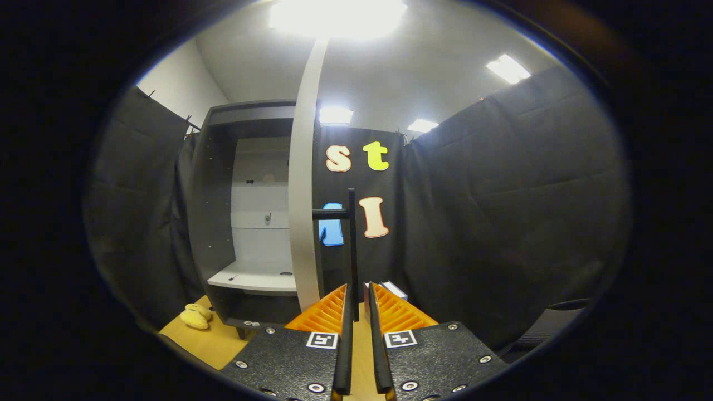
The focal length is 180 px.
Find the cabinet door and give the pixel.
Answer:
(303, 184)

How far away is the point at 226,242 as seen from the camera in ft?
1.826

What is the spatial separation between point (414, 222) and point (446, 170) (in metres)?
0.480

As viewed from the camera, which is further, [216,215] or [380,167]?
[380,167]

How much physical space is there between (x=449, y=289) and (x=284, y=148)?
1170 mm

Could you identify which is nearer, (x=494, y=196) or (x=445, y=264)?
(x=494, y=196)

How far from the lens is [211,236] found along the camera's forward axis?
0.439 meters

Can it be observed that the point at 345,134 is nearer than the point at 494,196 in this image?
No

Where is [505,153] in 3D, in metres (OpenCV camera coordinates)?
(0.631, -0.273, 0.580)

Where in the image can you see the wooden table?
[214,340]

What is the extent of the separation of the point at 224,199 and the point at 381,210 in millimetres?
1010

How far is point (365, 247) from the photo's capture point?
119.7cm

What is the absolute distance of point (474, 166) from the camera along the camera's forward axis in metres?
0.776

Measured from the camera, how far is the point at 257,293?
2.004 ft

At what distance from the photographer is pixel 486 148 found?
69.0 cm

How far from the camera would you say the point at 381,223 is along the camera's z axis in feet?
4.206

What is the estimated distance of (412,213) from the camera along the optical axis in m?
1.287

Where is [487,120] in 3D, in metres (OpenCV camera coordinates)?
(0.634, -0.507, 0.649)

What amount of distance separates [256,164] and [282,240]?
395mm
